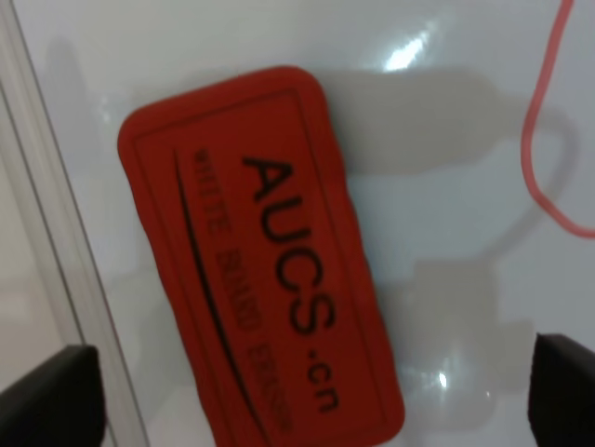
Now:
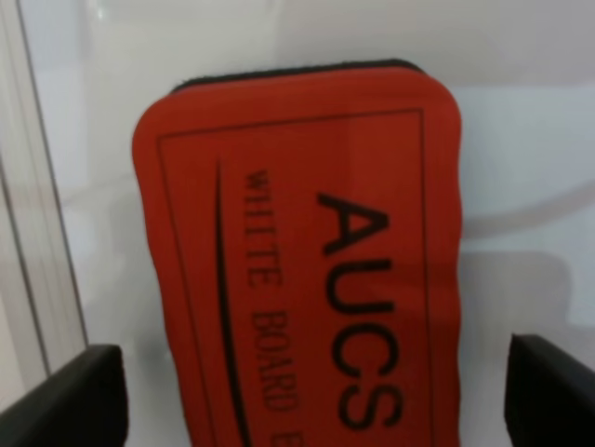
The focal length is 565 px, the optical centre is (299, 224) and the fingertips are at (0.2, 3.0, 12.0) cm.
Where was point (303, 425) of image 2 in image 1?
[268, 337]
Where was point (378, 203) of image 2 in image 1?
[282, 158]
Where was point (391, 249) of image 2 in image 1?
[299, 189]
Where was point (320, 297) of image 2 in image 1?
[259, 233]
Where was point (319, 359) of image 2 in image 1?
[269, 282]
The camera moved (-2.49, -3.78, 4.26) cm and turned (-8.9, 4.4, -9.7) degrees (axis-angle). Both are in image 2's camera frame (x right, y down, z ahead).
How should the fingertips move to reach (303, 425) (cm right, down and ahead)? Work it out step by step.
Match in image 1: (268, 337)
Lens distortion: small
Without the rotation = (268, 337) rotated by (8.9, -4.4, 9.7) degrees = (214, 238)
Parallax in y = 238 − 425 = -187 px
Pixels from centre = 238 − 224 = 14 px
Depth = (focal length × move down − pixels from centre × move ahead) / parallax = (565 × (-3.78) − 14 × 4.26) / (-187) = (-2135.7 − 59.64) / (-187) = -2195.34 / (-187) = 11.7 cm
Right of the camera = (x − centre x) × depth / focal length = (303 − 299) × 11.7 / 565 = 0.1 cm
Down from the camera = (y − centre y) × depth / focal length = (425 − 224) × 11.7 / 565 = 4.2 cm
Offset = (right, down, depth) − fingertips = (0.1, 4.2, 11.7) − (0.2, 3.0, 12.0) = (-0.1, 1.2, -0.3) cm
Would the fingertips close on that exact spot? yes
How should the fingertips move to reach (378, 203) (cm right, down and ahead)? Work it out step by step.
Match in image 1: (282, 158)
Lens distortion: small
Without the rotation = (282, 158) rotated by (8.9, -4.4, 9.7) degrees = (257, 61)
Parallax in y = 61 − 203 = -142 px
Pixels from centre = 61 − 224 = -163 px
Depth = (focal length × move down − pixels from centre × move ahead) / parallax = (565 × (-3.78) − (-163) × 4.26) / (-142) = (-2135.7 − (-694.38)) / (-142) = -1441.32 / (-142) = 10.2 cm
Right of the camera = (x − centre x) × depth / focal length = (378 − 299) × 10.2 / 565 = 1.4 cm
Down from the camera = (y − centre y) × depth / focal length = (203 − 224) × 10.2 / 565 = -0.4 cm
Offset = (right, down, depth) − fingertips = (1.4, -0.4, 10.2) − (0.2, 3.0, 12.0) = (1.2, -3.4, -1.8) cm
Would the fingertips close on that exact spot? no
